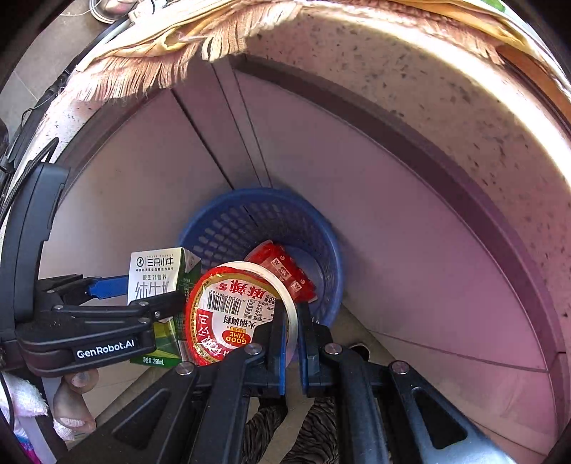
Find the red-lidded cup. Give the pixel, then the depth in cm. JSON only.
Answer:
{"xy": [236, 314], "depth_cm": 13.1}

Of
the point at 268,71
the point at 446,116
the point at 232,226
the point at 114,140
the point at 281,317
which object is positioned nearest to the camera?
the point at 446,116

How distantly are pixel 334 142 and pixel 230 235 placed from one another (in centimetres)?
29.5

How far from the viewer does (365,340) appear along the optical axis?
641 millimetres

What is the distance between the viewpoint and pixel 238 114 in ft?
0.77

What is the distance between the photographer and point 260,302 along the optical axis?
0.432ft

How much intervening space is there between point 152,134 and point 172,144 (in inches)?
1.32

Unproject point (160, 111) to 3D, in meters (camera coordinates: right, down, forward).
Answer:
(-0.138, -0.146, 0.174)

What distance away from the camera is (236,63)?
0.462 ft

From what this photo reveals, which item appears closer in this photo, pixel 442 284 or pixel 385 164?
pixel 385 164

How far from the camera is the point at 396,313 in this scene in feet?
0.93

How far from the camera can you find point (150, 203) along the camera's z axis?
0.26 meters

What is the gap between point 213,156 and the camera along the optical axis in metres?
0.29

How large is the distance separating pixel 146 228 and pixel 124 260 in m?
0.07

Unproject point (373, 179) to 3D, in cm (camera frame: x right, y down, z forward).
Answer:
(5.6, -4.4, 13.1)

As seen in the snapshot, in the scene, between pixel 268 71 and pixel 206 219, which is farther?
pixel 206 219

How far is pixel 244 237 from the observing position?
432mm

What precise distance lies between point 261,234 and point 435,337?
366 mm
